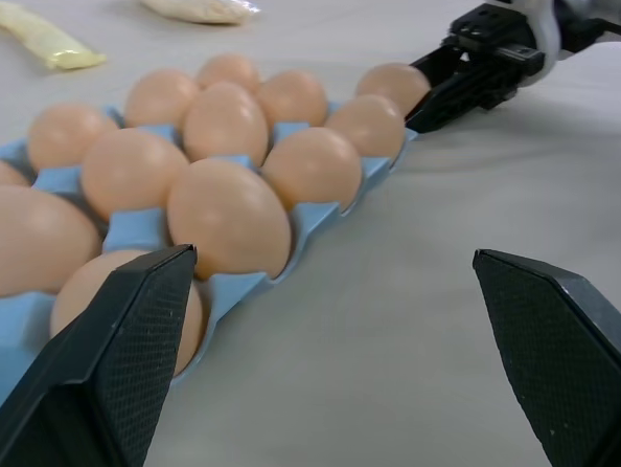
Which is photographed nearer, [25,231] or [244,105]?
[25,231]

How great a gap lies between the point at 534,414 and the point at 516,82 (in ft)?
0.822

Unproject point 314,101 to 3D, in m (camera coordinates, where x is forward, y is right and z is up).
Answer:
(0.216, 0.002, 0.069)

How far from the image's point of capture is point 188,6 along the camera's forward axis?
1.421 feet

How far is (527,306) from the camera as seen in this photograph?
81mm

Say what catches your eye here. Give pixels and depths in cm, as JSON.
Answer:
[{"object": "carton", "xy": [135, 228], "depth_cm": 14.0}]

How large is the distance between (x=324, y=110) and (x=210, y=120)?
63 millimetres

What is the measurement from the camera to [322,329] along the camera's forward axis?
0.520ft

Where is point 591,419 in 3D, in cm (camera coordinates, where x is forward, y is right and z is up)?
(6.3, 4.3, -2.9)

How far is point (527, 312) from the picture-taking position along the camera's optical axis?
8.1 cm

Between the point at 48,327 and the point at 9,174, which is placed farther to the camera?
the point at 9,174

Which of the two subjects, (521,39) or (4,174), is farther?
(521,39)

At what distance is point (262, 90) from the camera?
22.2cm

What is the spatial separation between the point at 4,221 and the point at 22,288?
21 mm

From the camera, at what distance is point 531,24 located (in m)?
0.254

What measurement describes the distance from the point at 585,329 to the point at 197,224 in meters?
0.111

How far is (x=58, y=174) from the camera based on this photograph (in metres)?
0.161

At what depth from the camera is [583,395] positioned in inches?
2.54
